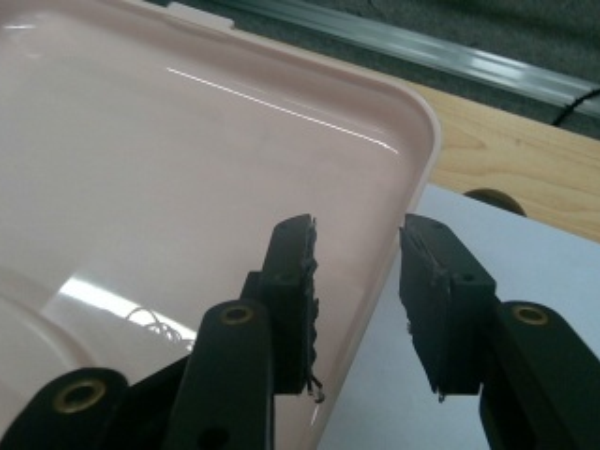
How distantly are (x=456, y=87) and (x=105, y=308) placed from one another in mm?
1036

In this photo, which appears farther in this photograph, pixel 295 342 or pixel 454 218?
pixel 454 218

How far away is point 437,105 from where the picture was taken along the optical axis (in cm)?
27.9

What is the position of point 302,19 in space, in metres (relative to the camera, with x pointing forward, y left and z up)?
(1.150, -0.009, 0.581)

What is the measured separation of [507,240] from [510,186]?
1.94 inches

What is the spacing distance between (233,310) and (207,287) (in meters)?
0.12

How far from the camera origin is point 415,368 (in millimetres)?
205

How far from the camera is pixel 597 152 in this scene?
0.831 feet

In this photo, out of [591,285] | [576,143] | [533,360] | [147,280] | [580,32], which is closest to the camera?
[533,360]

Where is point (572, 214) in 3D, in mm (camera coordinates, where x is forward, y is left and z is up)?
(241, -168, 6)

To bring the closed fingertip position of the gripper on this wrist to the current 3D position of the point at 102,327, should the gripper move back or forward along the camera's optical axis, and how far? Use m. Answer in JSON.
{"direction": "forward", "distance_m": 0.070}

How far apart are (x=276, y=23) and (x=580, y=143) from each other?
1070mm

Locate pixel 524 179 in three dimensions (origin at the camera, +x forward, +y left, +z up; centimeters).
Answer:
(25.3, -14.4, 2.9)

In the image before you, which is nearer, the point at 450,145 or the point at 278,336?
the point at 278,336

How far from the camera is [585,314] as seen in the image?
20.3cm

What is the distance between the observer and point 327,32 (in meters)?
1.12

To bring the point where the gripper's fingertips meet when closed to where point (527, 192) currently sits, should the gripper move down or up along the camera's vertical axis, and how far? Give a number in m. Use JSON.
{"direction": "up", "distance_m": 0.027}

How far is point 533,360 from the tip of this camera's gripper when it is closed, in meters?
0.06

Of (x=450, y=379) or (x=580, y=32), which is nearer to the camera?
(x=450, y=379)

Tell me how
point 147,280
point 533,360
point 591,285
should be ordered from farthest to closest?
point 591,285 > point 147,280 > point 533,360

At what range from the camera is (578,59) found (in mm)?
983

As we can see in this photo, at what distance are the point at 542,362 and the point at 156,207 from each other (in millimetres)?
173

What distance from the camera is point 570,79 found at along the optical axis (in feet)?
3.18

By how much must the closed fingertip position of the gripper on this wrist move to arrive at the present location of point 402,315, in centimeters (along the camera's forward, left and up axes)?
(10.3, -3.9, -4.2)

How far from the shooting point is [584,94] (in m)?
0.95

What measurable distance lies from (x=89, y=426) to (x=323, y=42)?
3.926ft

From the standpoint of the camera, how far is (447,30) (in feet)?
3.49
